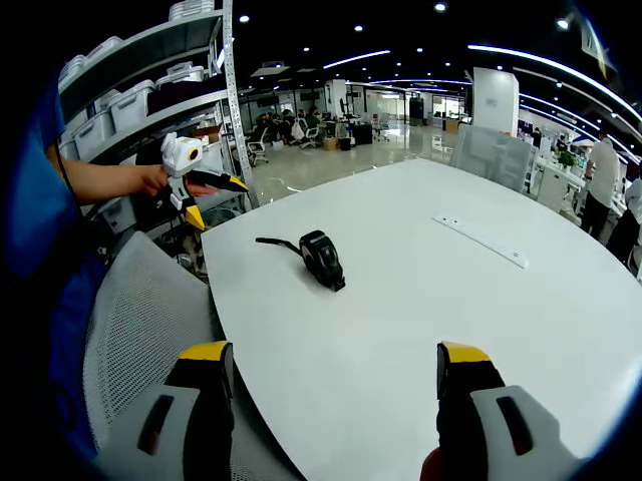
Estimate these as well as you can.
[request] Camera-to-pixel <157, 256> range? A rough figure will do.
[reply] About 30 cm.
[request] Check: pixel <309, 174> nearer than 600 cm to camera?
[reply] Yes.
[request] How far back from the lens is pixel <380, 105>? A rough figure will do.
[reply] About 515 cm.
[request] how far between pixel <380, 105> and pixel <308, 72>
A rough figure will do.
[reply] About 244 cm.
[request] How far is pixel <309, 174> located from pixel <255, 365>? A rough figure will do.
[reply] About 337 cm.
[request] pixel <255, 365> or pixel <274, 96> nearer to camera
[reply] Pixel <255, 365>.
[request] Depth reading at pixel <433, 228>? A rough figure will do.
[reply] About 51 cm.
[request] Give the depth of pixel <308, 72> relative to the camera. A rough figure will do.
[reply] About 485 cm.
